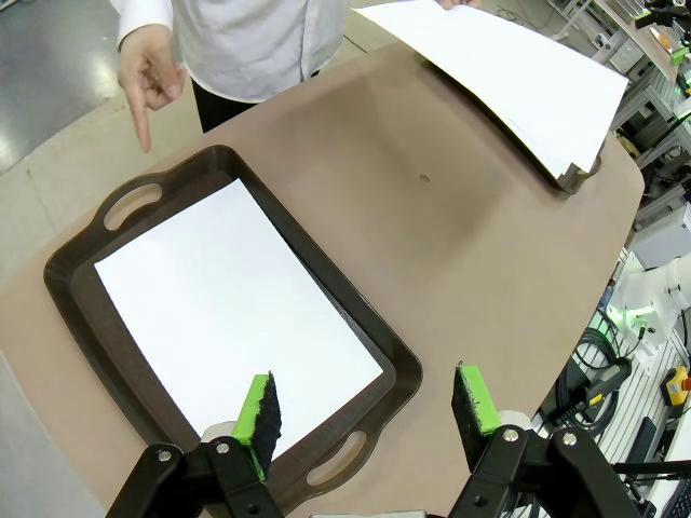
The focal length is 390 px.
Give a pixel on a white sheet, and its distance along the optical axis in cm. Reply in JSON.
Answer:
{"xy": [233, 307], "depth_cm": 42.5}

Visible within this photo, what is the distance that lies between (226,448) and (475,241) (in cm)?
50.9

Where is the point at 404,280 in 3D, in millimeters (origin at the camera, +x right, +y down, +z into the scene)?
(77, 22, 496)

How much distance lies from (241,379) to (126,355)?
0.133 m

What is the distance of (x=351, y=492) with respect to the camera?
15.40 inches

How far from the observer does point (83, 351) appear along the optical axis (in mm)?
343

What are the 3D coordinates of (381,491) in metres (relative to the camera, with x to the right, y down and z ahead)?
(0.043, 0.267, 0.399)

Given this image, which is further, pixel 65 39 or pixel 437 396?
pixel 65 39

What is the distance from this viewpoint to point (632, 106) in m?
1.543

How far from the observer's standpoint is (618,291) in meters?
0.769

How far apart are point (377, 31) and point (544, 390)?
2.175 meters

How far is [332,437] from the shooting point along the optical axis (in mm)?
404

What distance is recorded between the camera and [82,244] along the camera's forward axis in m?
0.388

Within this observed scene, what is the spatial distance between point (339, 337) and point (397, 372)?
8.2cm

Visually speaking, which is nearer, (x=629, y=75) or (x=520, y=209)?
(x=520, y=209)

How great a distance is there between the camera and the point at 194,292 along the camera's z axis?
41.8 centimetres

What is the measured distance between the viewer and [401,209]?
52.9cm

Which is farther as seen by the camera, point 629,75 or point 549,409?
point 629,75
